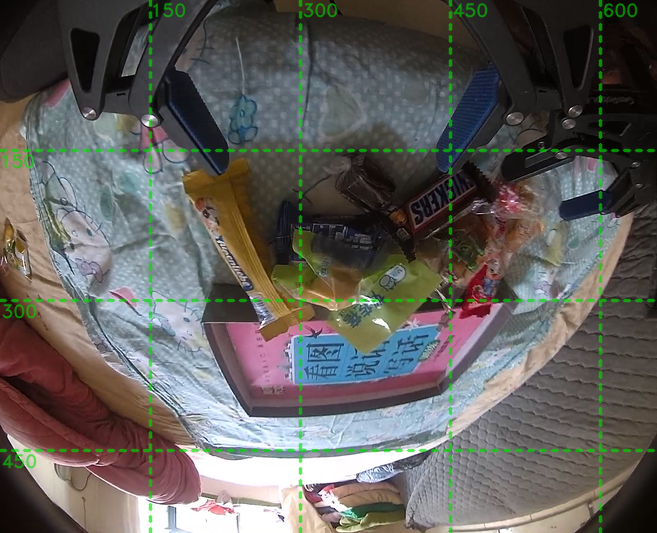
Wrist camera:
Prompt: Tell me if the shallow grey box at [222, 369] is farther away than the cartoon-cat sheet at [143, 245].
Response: Yes.

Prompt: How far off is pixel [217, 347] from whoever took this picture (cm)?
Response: 19.3 centimeters.

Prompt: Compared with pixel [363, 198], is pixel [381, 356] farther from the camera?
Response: Yes.

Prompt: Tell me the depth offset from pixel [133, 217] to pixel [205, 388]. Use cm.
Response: 14.6 centimeters.

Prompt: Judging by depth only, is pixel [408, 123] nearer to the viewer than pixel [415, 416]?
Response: Yes.

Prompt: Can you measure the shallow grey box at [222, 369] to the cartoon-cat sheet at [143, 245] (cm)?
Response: 13.4 centimeters.

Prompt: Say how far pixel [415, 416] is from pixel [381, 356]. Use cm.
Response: 33.7 centimeters.

